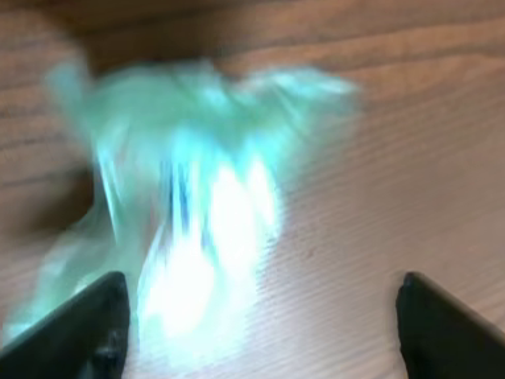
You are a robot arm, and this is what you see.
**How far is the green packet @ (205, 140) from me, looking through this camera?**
around 17.4 centimeters

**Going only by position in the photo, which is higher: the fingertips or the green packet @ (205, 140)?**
the green packet @ (205, 140)

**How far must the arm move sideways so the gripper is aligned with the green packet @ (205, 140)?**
left: 2.1 centimeters

